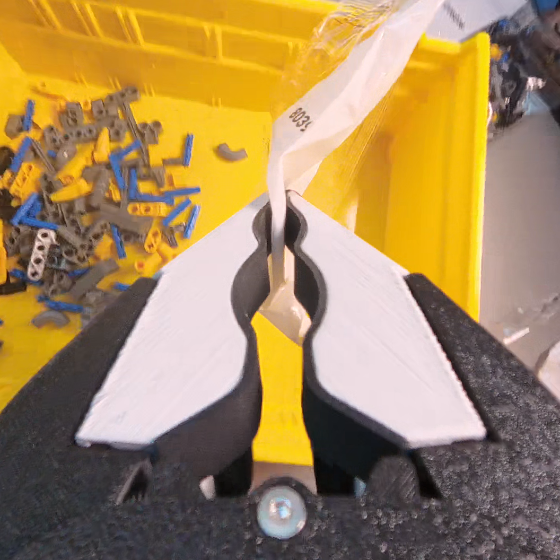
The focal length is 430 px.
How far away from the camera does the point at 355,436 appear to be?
7.1cm

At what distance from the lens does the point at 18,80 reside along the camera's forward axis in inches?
10.81

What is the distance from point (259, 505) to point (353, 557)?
0.012 metres

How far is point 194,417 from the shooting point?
0.227 feet

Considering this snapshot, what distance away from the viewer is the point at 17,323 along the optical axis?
271 mm

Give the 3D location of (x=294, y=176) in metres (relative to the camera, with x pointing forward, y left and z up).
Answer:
(0.121, -0.004, 0.031)

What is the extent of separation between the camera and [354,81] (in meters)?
0.103

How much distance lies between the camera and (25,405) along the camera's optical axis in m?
0.071

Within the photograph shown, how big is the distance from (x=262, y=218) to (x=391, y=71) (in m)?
0.051

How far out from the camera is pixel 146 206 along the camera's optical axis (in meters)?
0.274

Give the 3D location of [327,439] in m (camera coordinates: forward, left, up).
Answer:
(0.077, -0.008, -0.027)

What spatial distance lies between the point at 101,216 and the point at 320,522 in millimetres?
249

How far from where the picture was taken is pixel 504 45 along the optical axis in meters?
0.305

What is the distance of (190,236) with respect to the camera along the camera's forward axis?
0.281 metres

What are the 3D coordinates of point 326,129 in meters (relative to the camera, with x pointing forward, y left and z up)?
(0.108, -0.012, 0.040)
